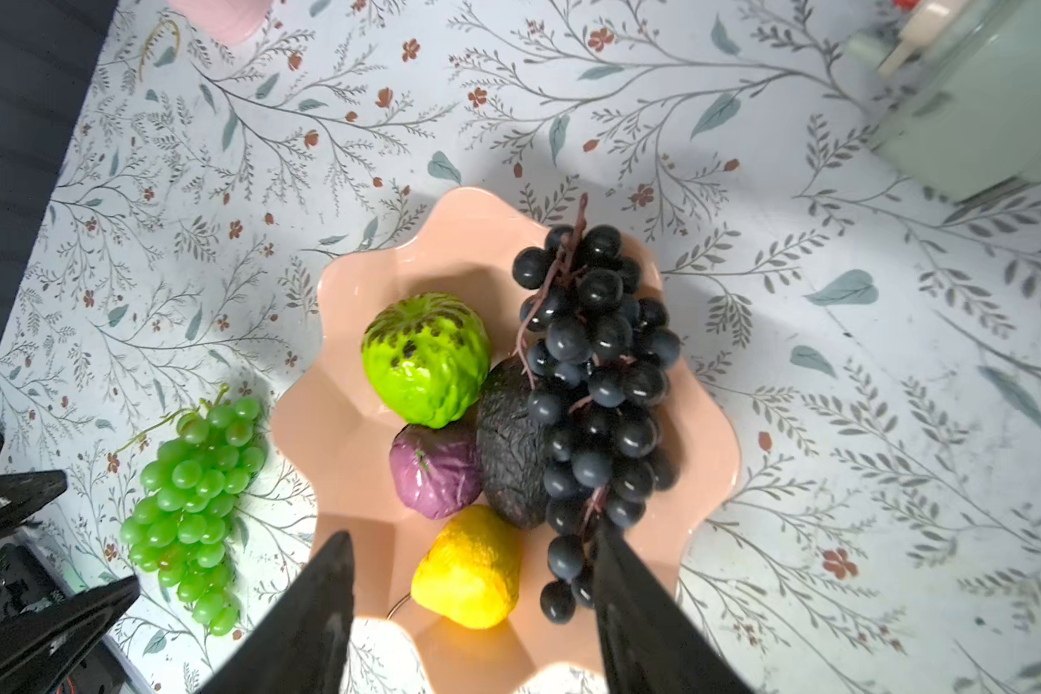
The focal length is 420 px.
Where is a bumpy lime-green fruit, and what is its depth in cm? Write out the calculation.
Position in the image: (425, 349)
Edges: (380, 313), (476, 399)
Span in pixels = √((476 − 380)² + (399 − 313)²) = 129 px
True span ≈ 7.0 cm
Depth = focal length × true span / span in pixels = 420 × 7.0 / 129 = 22.8 cm
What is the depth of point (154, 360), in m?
0.40
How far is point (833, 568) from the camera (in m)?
0.22
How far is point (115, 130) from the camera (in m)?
0.45
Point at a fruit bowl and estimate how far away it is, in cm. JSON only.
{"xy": [333, 422], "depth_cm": 27.4}
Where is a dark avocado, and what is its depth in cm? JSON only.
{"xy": [508, 432], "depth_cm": 22.2}
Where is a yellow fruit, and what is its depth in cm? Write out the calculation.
Position in the image: (467, 577)
Edges: (433, 543), (518, 596)
Span in pixels = √((518 − 433)² + (596 − 543)²) = 100 px
True span ≈ 5.0 cm
Depth = focal length × true span / span in pixels = 420 × 5.0 / 100 = 21.0 cm
